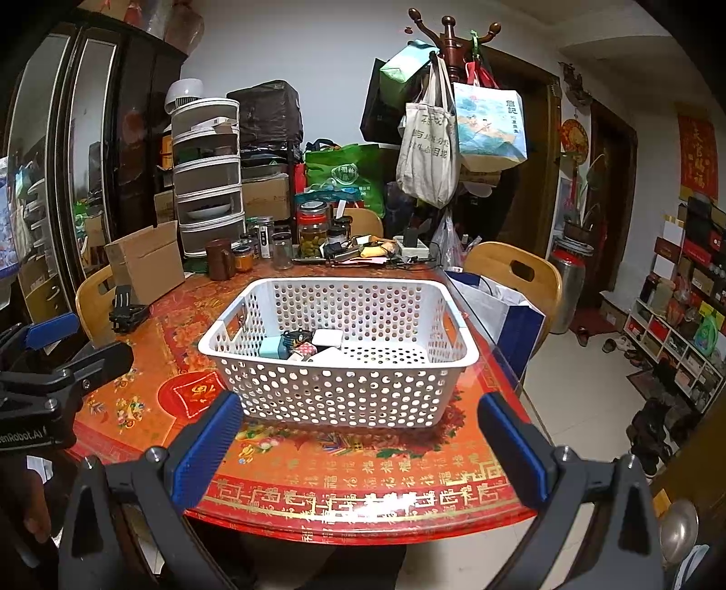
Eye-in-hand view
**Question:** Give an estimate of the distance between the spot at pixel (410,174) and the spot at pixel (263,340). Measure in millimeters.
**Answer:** 853 millimeters or so.

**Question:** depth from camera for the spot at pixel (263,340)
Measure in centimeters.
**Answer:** That's 44.5 centimeters.

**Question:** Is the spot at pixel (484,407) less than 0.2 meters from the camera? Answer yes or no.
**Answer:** Yes

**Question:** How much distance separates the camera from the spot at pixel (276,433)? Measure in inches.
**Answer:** 12.9 inches, roughly.

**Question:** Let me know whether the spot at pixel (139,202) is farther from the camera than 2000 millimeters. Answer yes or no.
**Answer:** No

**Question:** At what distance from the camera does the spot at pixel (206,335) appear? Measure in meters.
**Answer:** Roughly 0.295 meters.

